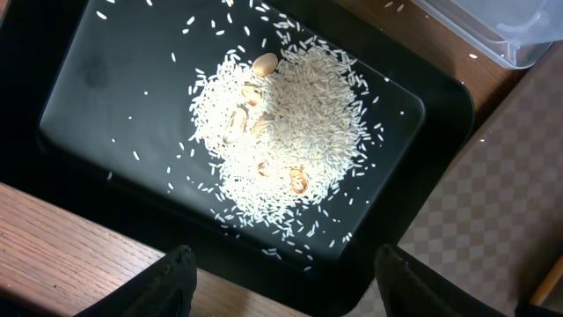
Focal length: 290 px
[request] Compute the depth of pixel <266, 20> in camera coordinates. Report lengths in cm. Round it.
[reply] Around 20 cm.
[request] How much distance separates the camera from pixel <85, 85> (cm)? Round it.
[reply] About 20 cm.
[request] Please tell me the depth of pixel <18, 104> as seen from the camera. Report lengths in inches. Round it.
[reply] Close to 7 in.
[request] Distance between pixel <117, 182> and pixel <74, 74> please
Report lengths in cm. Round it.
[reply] My estimate is 8 cm.
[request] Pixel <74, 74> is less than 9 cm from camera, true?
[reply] no
